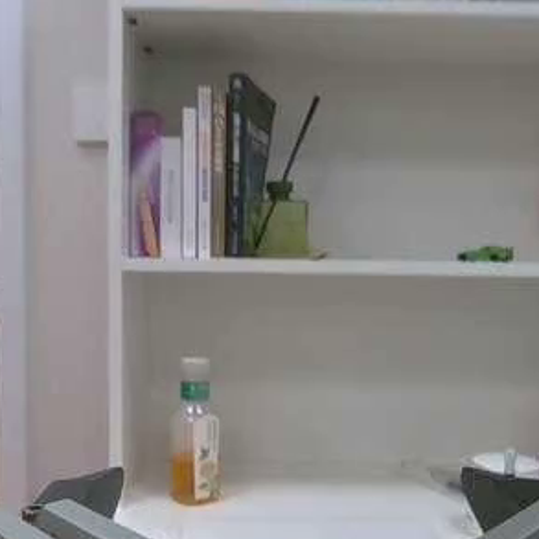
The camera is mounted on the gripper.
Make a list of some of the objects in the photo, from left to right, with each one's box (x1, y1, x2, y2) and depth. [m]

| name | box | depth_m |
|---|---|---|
| book | [129, 110, 164, 258] | 1.025 |
| book | [158, 136, 182, 259] | 1.026 |
| orange juice bottle | [171, 357, 219, 506] | 1.010 |
| book | [180, 107, 199, 259] | 1.024 |
| book | [197, 85, 213, 259] | 1.010 |
| book | [212, 88, 228, 258] | 1.019 |
| book | [226, 74, 276, 256] | 1.055 |
| small jar | [256, 180, 311, 258] | 1.089 |
| green toy car | [458, 245, 515, 263] | 1.071 |

